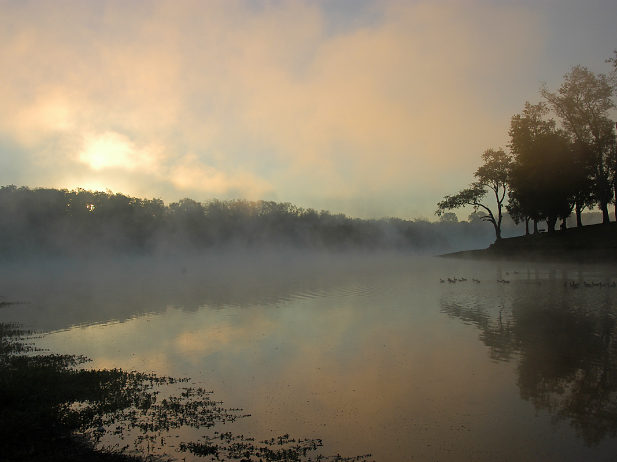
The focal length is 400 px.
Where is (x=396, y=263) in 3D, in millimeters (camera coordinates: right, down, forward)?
(12175, 4424, 54800)

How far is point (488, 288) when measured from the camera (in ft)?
72.5

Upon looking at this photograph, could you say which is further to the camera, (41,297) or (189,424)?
(41,297)

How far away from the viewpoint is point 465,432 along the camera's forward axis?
19.2 ft

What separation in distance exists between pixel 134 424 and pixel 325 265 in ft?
153

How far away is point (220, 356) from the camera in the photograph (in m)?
10.3

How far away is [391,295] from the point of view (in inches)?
829

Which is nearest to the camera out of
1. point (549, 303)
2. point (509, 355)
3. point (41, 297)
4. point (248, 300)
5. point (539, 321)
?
point (509, 355)

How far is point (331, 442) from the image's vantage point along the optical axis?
5.72 meters

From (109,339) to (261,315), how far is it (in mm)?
5540

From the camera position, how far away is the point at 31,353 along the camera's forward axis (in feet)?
35.7

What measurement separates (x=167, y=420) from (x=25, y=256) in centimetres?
6920

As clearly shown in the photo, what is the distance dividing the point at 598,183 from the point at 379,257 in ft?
137

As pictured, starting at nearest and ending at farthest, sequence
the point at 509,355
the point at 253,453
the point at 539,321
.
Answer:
the point at 253,453
the point at 509,355
the point at 539,321

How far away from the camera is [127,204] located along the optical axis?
78746 mm

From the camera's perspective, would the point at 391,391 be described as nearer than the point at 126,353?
Yes

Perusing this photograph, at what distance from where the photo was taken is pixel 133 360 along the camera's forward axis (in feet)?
33.4

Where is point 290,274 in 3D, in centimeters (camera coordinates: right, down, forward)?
(-170, 416, 3874)

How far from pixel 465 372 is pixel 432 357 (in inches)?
50.6

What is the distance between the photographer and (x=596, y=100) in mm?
38035

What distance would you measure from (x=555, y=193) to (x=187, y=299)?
4033 centimetres

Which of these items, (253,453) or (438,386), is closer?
(253,453)

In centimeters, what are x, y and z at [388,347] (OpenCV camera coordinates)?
(213, 311, 1065)
